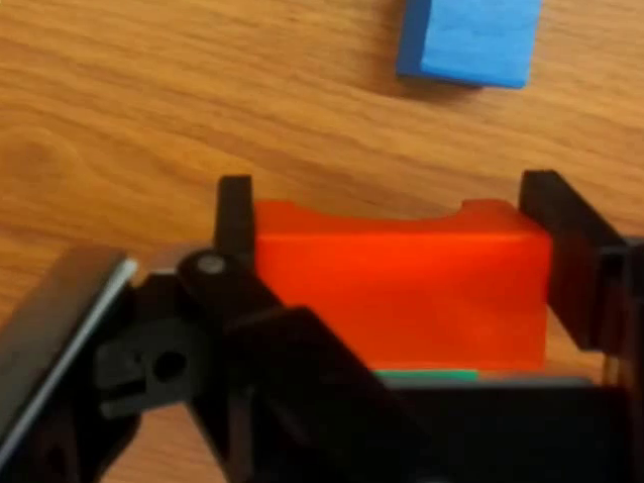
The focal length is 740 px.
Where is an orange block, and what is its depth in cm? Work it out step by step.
Pixel: (425, 288)
Opposite edges: (402, 221), (403, 370)
Apparent span = √((403 - 402)² + (370 - 221)²) = 149 px
Real span ≈ 3.0 cm
Distance = focal length · real span / apparent span = 740 · 3.0 / 149 = 14.9 cm
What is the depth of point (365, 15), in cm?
24.0
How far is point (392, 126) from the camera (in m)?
0.244
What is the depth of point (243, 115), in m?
0.241
